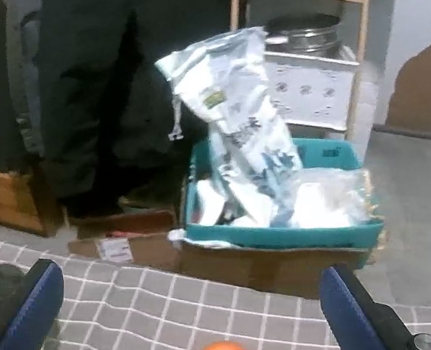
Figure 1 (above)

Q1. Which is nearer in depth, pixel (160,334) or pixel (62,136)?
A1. Pixel (160,334) and pixel (62,136) differ in depth, and the closer of them is pixel (160,334).

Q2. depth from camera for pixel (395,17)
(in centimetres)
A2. The distance from the camera to pixel (395,17) is 135.5 cm.

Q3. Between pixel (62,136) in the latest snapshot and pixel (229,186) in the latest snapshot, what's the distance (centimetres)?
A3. Going straight from pixel (62,136) in the latest snapshot to pixel (229,186) in the latest snapshot covers 32.2 cm.

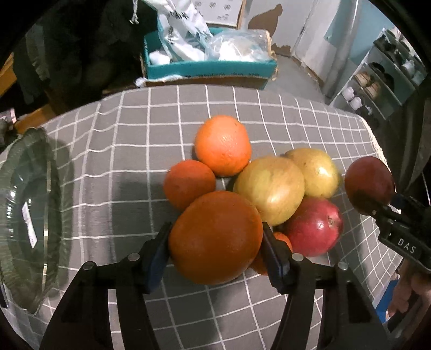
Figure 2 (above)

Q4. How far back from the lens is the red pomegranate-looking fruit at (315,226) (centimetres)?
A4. Measured from the camera, the red pomegranate-looking fruit at (315,226) is 13.0 cm away.

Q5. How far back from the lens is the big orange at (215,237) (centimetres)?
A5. Along the camera's viewing axis, the big orange at (215,237) is 8.0 cm out.

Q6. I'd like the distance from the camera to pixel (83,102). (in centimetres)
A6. Pixel (83,102) lies at roughly 47.1 cm from the camera.

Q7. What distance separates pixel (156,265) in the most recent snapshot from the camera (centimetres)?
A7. The estimated depth of pixel (156,265) in the most recent snapshot from the camera is 7.3 cm.

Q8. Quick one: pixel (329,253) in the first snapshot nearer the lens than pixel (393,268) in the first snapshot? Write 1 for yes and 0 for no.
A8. 1

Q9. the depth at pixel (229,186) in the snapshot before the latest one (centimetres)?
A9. The distance between the lens and pixel (229,186) in the snapshot before the latest one is 66.1 cm.

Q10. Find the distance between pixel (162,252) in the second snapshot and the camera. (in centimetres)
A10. Pixel (162,252) in the second snapshot is at a depth of 8.4 cm.

